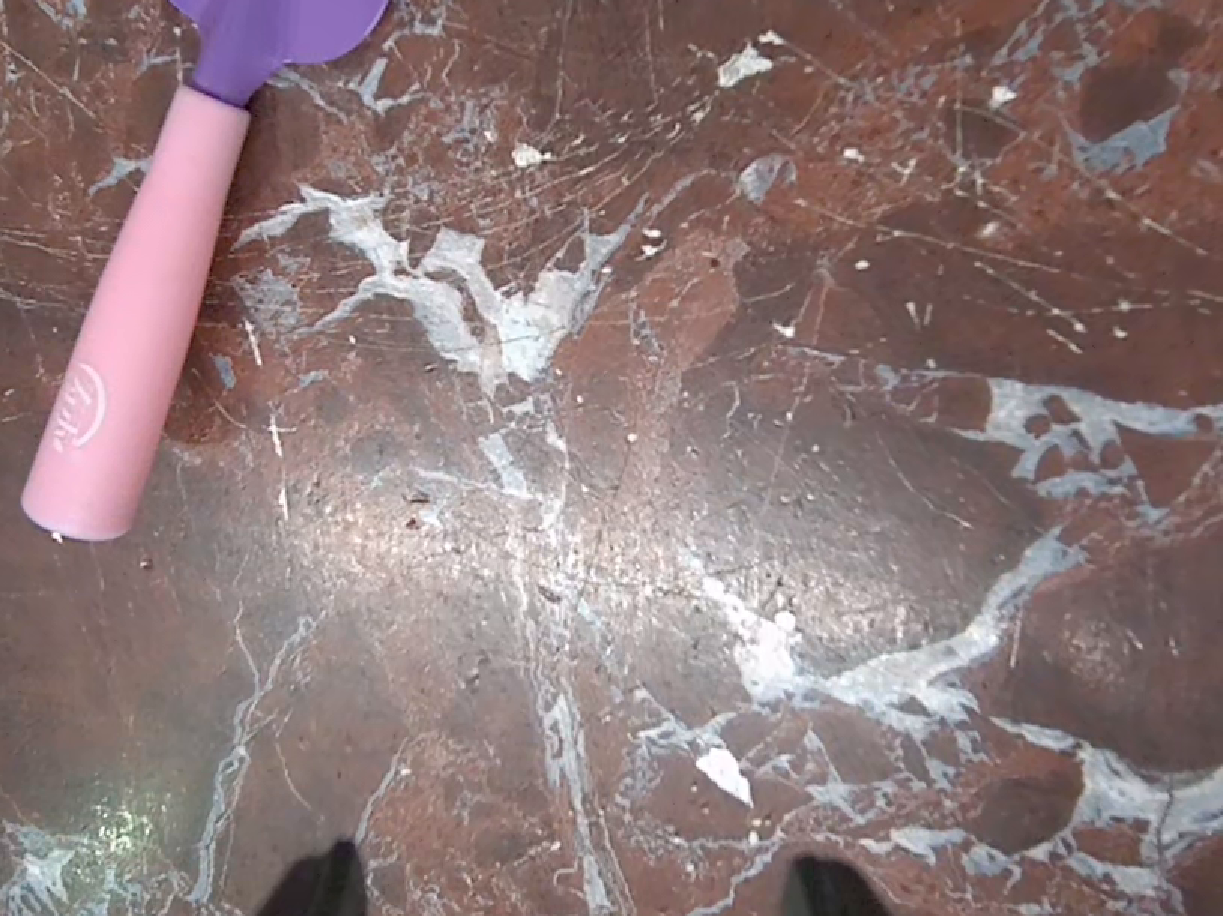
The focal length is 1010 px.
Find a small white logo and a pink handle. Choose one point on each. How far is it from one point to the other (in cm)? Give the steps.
Small white logo: pixel (81, 401), depth: about 23.2 cm
Pink handle: pixel (141, 313), depth: about 23.2 cm
Difference across the image: about 2.3 cm
Depth difference = 23.2 - 23.2 = 0.0 cm
Distance = sqrt(difference across the image^2 + depth difference^2) = sqrt(2.3^2 + 0.0^2) = 2.3 cm
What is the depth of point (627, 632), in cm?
25.1
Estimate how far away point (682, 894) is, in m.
0.265
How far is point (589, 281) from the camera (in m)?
0.233
